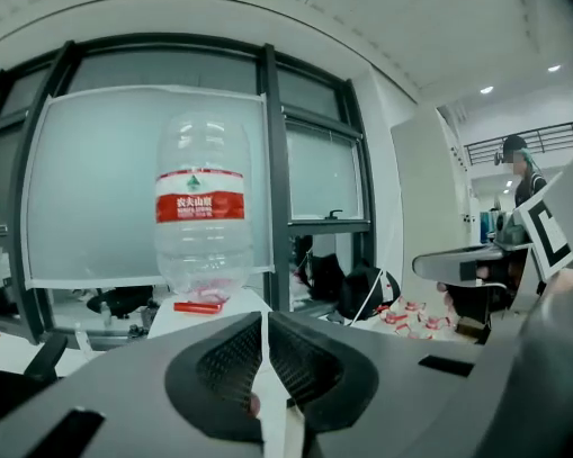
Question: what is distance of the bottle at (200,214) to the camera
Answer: About 28.8 cm.

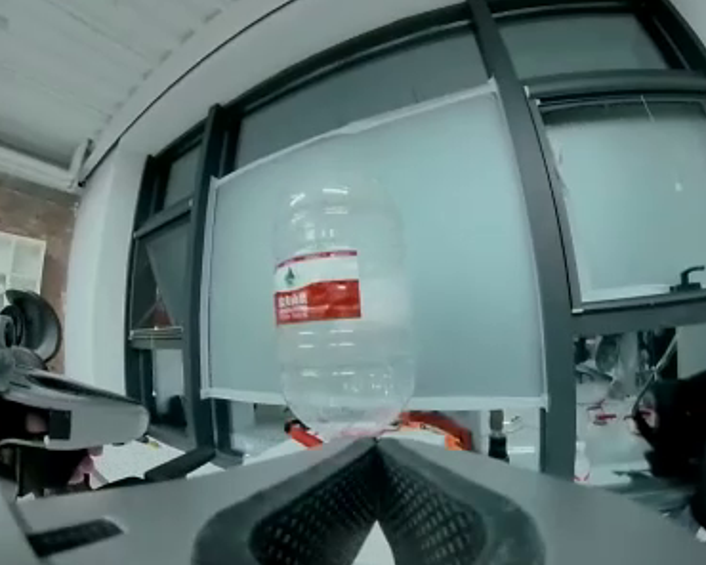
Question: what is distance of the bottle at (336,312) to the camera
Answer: About 40.2 cm.

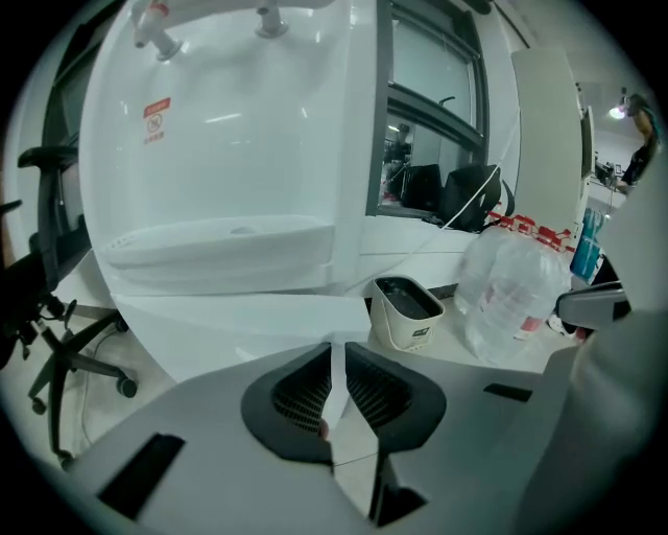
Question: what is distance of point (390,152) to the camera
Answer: About 90.4 cm.

